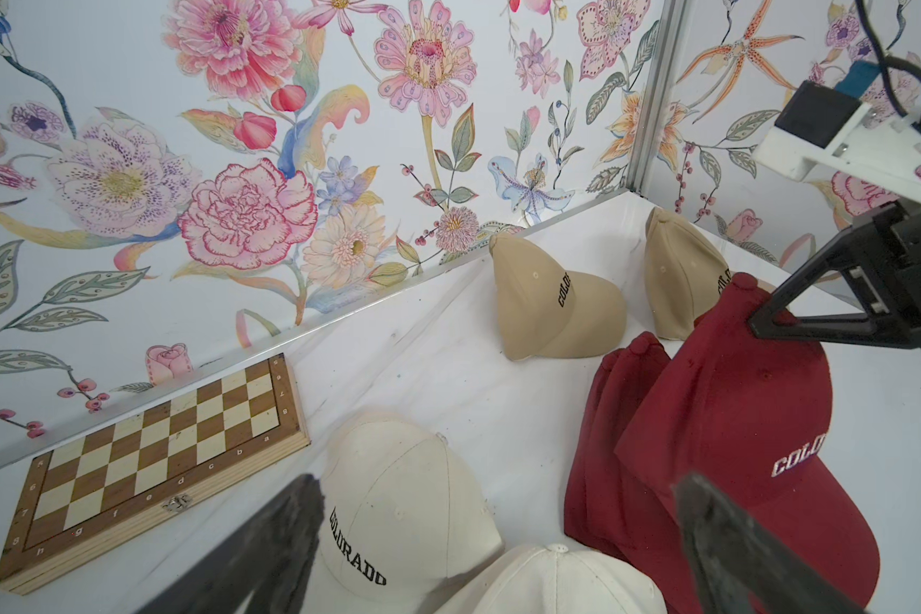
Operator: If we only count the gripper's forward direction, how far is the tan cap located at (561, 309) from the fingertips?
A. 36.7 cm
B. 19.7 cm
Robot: A. 36.7 cm
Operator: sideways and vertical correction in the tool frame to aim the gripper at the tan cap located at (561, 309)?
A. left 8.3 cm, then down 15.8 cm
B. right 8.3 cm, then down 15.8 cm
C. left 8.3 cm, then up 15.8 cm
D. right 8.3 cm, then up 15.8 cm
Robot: B. right 8.3 cm, then down 15.8 cm
